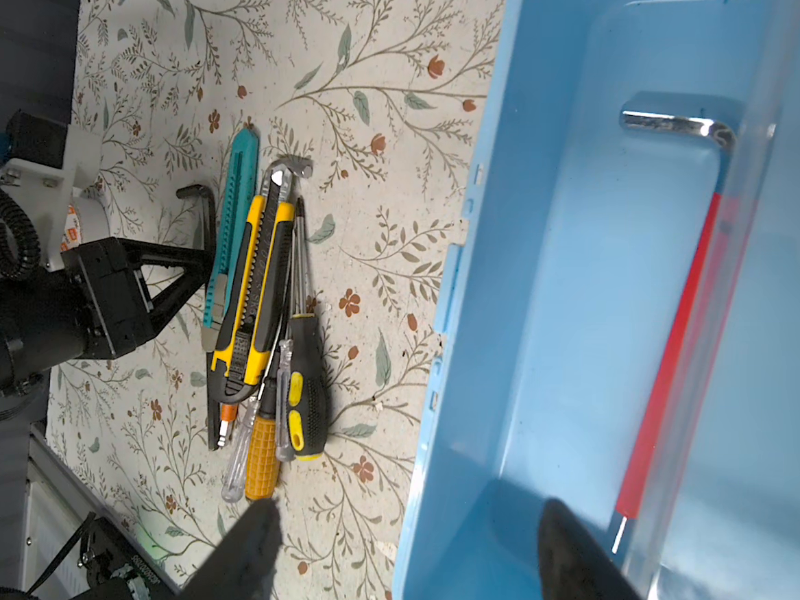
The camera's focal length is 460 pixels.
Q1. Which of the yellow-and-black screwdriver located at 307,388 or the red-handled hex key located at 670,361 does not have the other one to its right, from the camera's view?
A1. the red-handled hex key

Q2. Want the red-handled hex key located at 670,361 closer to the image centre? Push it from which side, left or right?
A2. right

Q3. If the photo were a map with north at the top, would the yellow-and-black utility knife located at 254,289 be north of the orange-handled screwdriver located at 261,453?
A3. yes

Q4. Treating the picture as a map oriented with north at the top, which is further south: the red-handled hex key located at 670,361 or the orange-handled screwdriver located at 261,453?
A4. the orange-handled screwdriver

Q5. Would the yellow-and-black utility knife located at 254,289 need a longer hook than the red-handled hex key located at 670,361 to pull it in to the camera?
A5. yes

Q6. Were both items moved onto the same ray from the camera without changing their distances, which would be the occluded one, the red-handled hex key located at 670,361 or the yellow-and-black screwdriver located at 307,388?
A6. the yellow-and-black screwdriver

